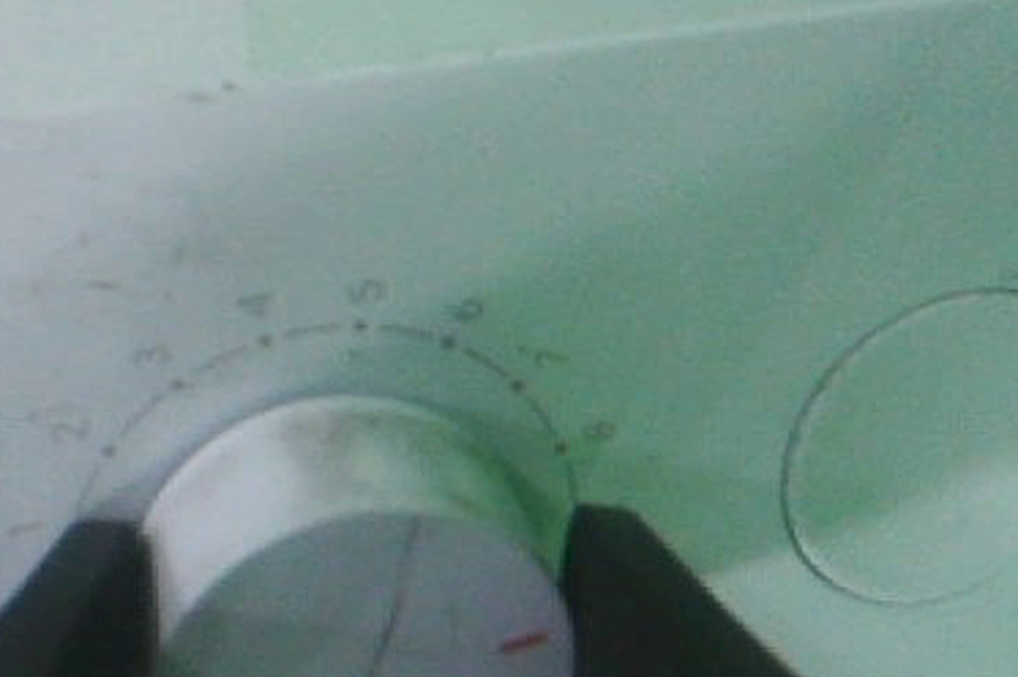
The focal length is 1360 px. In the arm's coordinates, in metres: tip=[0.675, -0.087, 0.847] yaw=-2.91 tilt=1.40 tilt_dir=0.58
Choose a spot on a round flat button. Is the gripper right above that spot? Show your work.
Round flat button: at (945, 443)
Where the gripper would land: (333, 628)
Error right in the picture ≈ -0.009 m (measured in the arm's xy plane; from this camera angle, the point appears right of the landing spot)
Error up in the picture ≈ 0.003 m
Picture right, in the arm's axes = (cos(yaw), sin(yaw)) = (cos(-2.91), sin(-2.91)) = (-0.973, -0.230)
Picture up, in the arm's axes = (-sin(yaw), cos(yaw)) = (0.230, -0.973)
Move = error right * picture right + error up * picture up = -0.009 * (-0.973, -0.230) + 0.003 * (0.230, -0.973) = (0.009, -0.001) m
New position = tip + move = (0.675, -0.087) + (0.009, -0.001) = (0.684, -0.088) m
Distance to move = sqrt(0.009^2 + (-0.001)^2) = 0.009 m
Lined up (within 0.02 m)? 0.009 < 0.02, so yes
